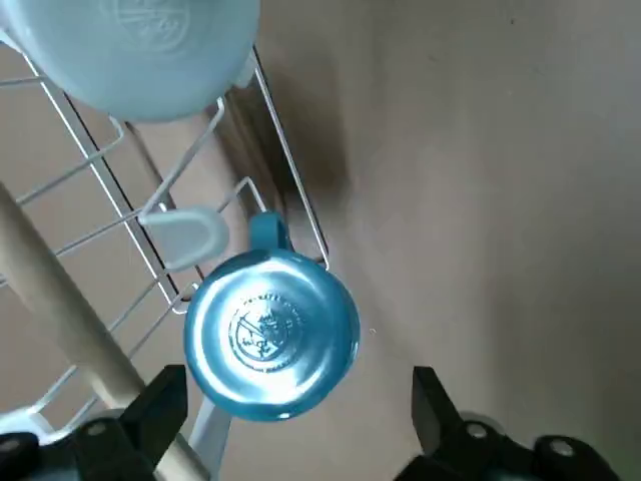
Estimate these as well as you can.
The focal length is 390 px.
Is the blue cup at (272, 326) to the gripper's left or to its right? left
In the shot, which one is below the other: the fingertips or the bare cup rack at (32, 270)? the fingertips
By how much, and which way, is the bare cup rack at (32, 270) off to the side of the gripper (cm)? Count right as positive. -7.4
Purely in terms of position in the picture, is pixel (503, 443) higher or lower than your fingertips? lower
